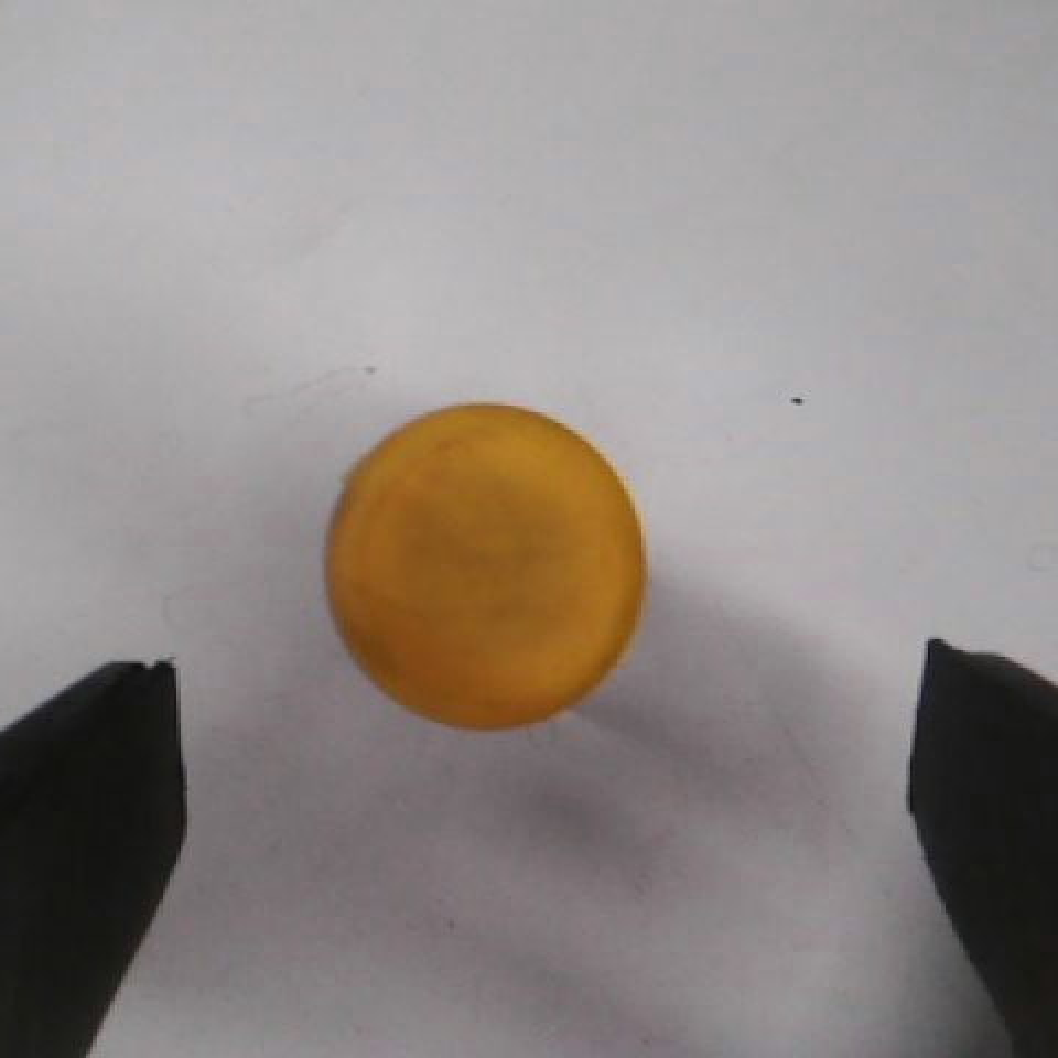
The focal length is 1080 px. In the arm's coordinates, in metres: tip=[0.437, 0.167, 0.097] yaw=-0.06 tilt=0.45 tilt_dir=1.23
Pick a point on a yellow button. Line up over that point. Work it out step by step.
Yellow button: at (486, 545)
Spot straight below the gripper: (472, 693)
Offset right in the picture: about -0.007 m
Offset up in the picture: about 0.026 m
Picture right, in the arm's axes = (cos(yaw), sin(yaw)) = (cos(-0.06), sin(-0.06)) = (0.998, -0.060)
Picture up, in the arm's axes = (-sin(yaw), cos(yaw)) = (0.060, 0.998)
Move = offset right * picture right + offset up * picture up = -0.007 * (0.998, -0.060) + 0.026 * (0.060, 0.998) = (-0.005, 0.026) m
Target = tip + move = (0.437, 0.167) + (-0.005, 0.026) = (0.432, 0.193) m
Distance to move = sqrt((-0.005)^2 + 0.026^2) = 0.026 m
Lined up before moving (within 0.02 m)? 0.026 >= 0.02, so no
